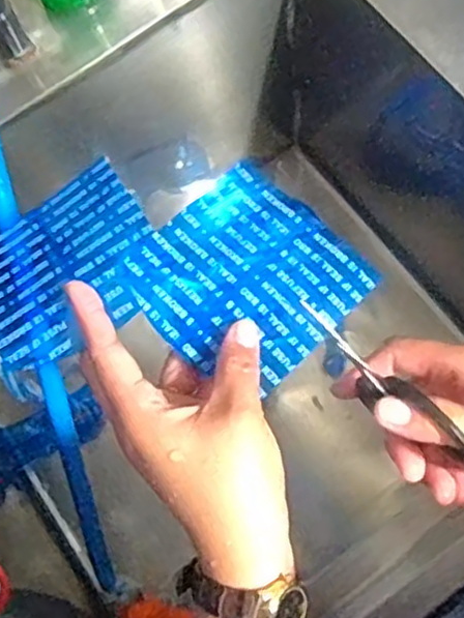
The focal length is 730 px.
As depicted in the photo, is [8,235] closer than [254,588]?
No

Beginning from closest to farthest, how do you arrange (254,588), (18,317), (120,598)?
(254,588) → (18,317) → (120,598)

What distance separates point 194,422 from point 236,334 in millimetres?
51

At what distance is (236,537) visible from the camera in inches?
12.35

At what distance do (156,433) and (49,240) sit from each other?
0.131m

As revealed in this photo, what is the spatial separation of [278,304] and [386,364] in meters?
0.072

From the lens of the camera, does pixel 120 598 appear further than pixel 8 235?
Yes

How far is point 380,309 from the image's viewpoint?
88.3cm

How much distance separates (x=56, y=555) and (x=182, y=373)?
518mm

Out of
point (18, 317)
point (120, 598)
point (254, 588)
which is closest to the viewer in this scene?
point (254, 588)

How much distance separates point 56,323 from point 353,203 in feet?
2.029

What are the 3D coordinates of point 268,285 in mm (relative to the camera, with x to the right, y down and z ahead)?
(18, -12, 365)

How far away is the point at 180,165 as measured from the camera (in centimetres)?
95.7

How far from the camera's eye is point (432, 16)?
58.4cm

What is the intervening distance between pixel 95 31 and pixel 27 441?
1.561ft

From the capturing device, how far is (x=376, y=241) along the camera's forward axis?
902 mm

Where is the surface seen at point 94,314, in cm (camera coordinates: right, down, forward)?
(-6.6, 0.3, 35.0)

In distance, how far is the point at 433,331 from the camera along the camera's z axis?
2.849ft

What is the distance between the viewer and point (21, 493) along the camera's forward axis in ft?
2.669

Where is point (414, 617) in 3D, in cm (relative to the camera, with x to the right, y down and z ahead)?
(11.4, 19.3, 45.7)

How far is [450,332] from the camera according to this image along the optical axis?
0.861 meters

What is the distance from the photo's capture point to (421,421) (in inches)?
13.16
